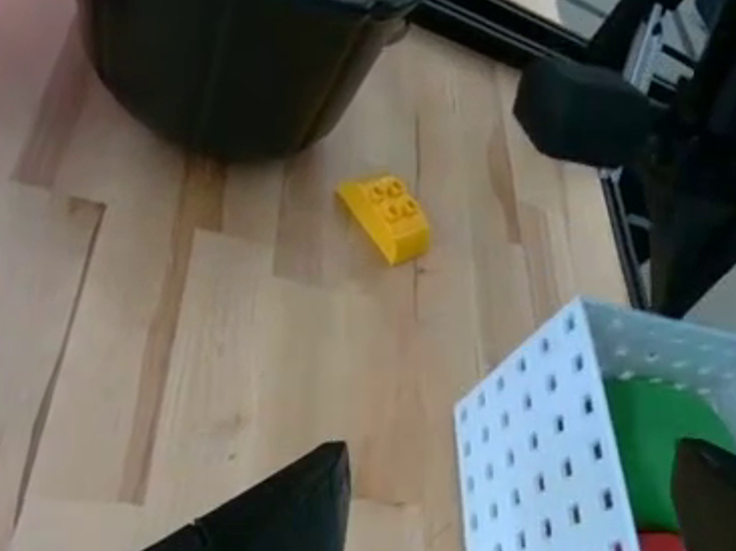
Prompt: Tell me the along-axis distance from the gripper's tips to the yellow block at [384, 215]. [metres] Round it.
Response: Estimated 0.31m.

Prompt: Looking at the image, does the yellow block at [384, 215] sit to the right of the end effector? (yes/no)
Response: No

